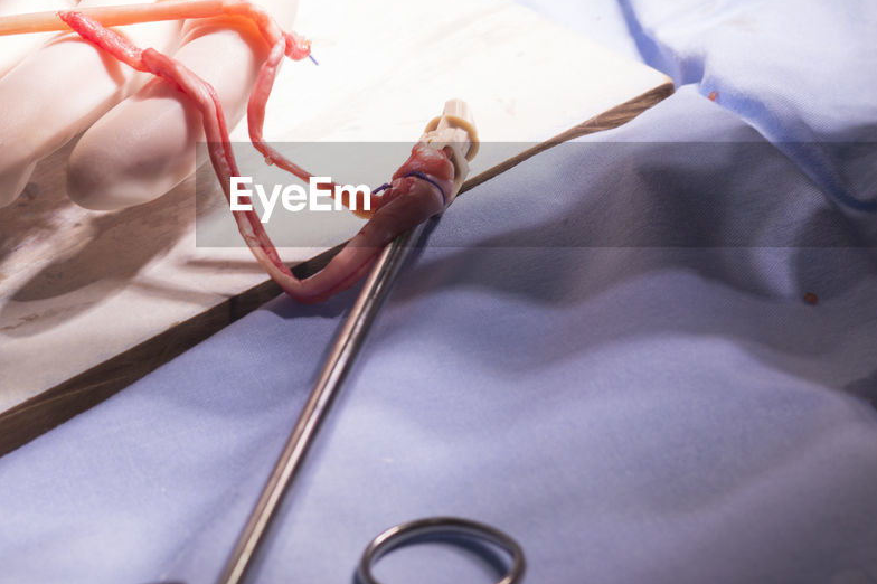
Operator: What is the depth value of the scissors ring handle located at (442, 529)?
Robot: ~0.415 m
